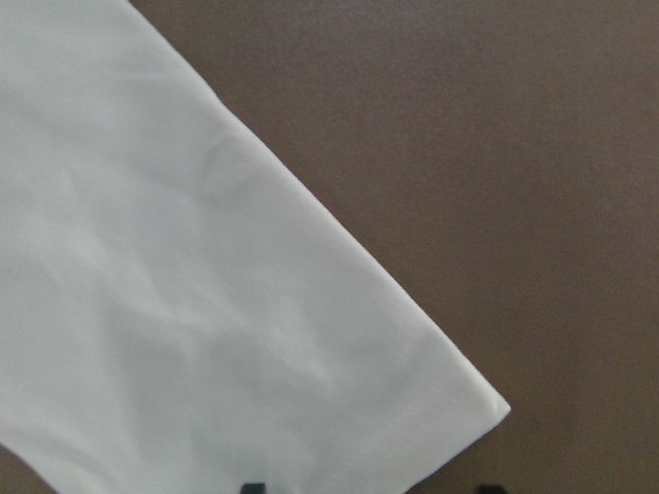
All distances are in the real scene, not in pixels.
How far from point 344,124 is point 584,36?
0.260 ft

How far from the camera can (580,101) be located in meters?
0.147

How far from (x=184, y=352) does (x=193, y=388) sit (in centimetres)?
1.2

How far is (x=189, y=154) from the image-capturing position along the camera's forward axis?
14.9cm

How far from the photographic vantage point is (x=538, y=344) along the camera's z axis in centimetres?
14.7

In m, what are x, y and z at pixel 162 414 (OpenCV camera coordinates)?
(-0.053, 0.053, 0.149)

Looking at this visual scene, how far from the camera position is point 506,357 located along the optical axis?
0.148 metres

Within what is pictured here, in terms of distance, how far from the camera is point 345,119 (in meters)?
0.149

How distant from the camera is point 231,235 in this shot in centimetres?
14.9

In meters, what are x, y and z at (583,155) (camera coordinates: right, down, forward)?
(0.078, -0.028, 0.147)

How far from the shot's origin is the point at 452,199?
14.8 cm

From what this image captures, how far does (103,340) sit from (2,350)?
33 millimetres

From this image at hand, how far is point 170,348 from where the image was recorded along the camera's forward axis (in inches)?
5.84

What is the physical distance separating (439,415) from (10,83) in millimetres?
170

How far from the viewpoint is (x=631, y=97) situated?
0.482 feet

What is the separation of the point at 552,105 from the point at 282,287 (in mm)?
101

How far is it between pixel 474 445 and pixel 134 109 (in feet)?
0.490

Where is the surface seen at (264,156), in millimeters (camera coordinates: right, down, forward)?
(-21, -28, 148)
